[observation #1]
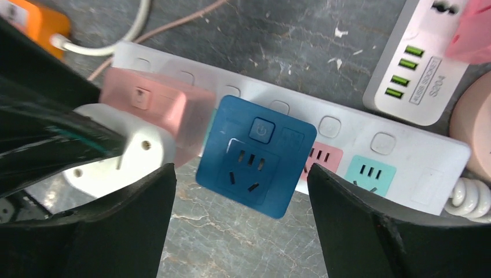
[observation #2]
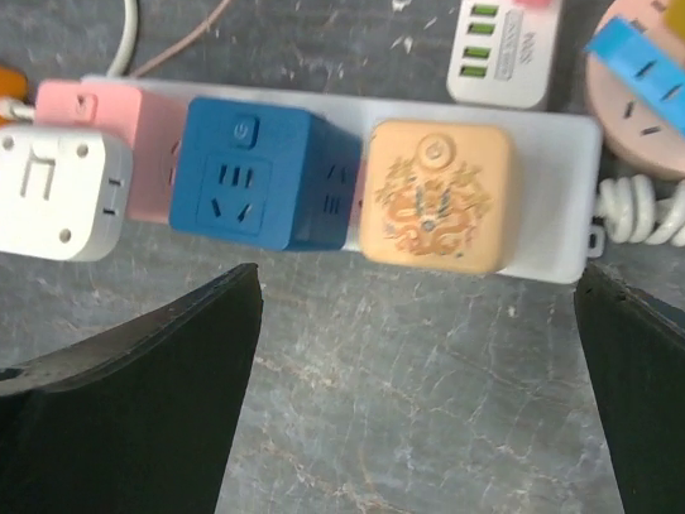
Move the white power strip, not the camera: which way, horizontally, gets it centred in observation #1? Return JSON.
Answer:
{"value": "left"}
